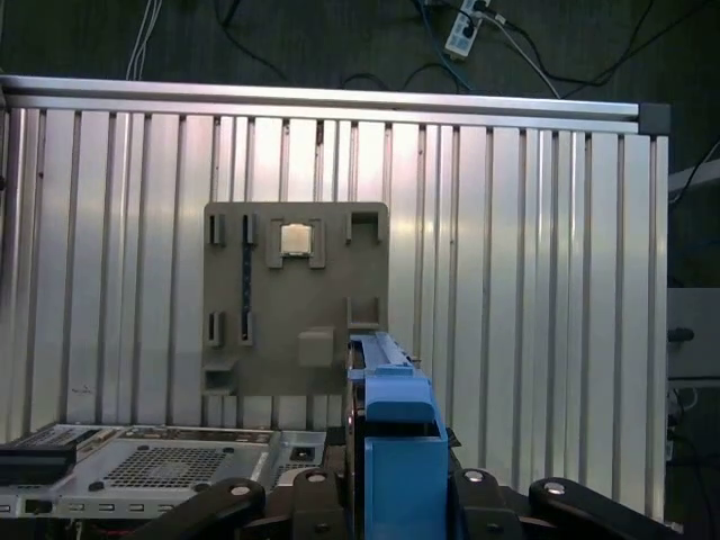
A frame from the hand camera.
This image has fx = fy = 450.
Is point x=554, y=48 located more distant from the camera compared to point x=501, y=234? Return a boolean.
true
Is point x=178, y=36 located more distant from the camera compared to point x=525, y=366? Return a boolean.
true
Report the point-to-point distance between point x=115, y=110 and point x=215, y=286.
~23.7 centimetres
